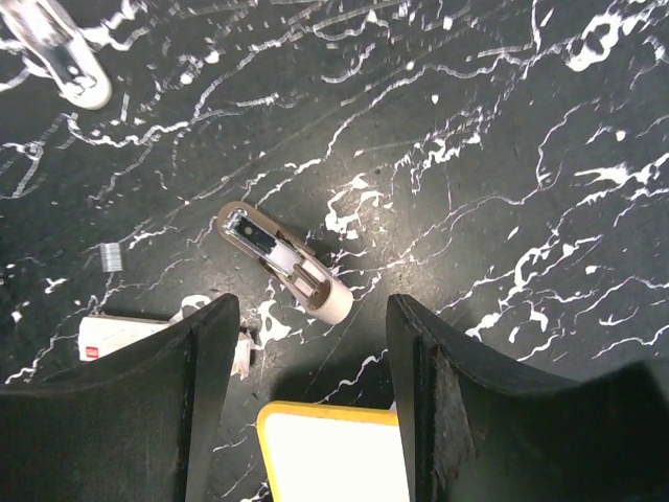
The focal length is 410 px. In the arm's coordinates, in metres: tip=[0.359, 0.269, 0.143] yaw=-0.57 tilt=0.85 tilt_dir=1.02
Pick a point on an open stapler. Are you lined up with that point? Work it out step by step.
Open stapler: pixel (285, 260)
Spot straight below the gripper: (319, 284)
Gap right in the picture ≈ -0.022 m
Gap up in the picture ≈ 0.010 m
Picture right, in the arm's axes = (cos(yaw), sin(yaw)) = (cos(-0.57), sin(-0.57)) = (0.842, -0.540)
Picture up, in the arm's axes = (-sin(yaw), cos(yaw)) = (0.540, 0.842)
Move = gap right × picture right + gap up × picture up = -0.022 × (0.842, -0.540) + 0.010 × (0.540, 0.842) = (-0.013, 0.020) m
Target = tip + move = (0.359, 0.269) + (-0.013, 0.020) = (0.346, 0.289) m
Length of the move = √((-0.013)² + 0.020²) = 0.024 m
Lined up (within 0.02 m)? 0.024 ≥ 0.02, so no
